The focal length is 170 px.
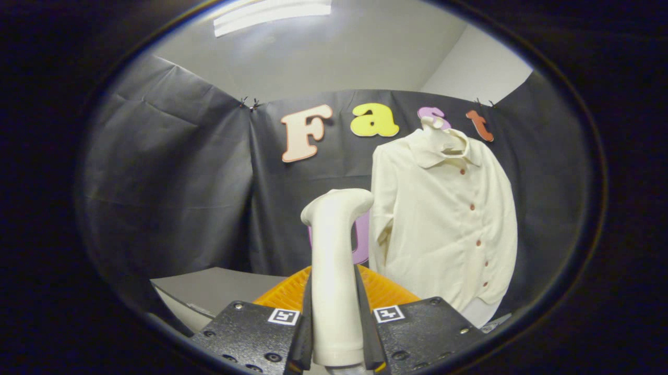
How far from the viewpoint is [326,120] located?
79.1 centimetres

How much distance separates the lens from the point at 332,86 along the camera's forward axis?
1853mm

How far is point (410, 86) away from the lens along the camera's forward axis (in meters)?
1.896

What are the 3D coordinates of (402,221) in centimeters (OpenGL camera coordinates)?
(12.7, -6.1, -31.1)

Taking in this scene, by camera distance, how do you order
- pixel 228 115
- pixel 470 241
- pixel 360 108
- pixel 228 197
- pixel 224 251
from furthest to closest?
pixel 360 108 → pixel 228 115 → pixel 228 197 → pixel 224 251 → pixel 470 241

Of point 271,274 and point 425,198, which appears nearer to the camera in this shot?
point 425,198

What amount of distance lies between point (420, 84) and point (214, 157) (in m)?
2.782

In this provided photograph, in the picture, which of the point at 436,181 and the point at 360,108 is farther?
the point at 360,108

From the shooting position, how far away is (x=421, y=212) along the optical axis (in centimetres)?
31.3

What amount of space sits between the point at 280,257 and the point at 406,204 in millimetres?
599

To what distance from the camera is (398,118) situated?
0.784m

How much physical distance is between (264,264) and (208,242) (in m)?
0.258

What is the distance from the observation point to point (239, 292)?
0.268 meters

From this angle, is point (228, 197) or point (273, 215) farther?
point (273, 215)

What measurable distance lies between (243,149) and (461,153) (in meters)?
0.866

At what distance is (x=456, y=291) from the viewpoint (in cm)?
24.7

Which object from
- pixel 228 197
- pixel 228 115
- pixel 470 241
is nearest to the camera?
pixel 470 241

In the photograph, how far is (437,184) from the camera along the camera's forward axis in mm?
328

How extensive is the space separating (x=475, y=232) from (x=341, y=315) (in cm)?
37.5

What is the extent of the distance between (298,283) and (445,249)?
0.313 m

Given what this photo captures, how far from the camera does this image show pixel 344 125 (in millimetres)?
781

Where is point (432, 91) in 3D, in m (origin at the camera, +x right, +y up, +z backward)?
(1.329, 1.638, -1.676)

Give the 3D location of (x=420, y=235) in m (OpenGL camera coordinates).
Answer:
(0.164, -0.093, -0.298)
